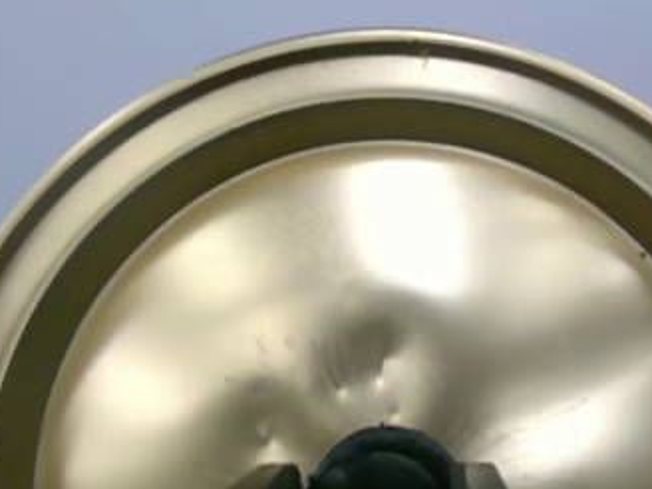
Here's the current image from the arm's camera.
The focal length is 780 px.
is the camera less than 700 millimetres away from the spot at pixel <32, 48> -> Yes
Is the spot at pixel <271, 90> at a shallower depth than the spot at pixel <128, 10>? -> Yes
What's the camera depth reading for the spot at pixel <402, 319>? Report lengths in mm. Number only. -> 158
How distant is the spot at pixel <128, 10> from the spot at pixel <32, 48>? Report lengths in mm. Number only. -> 47
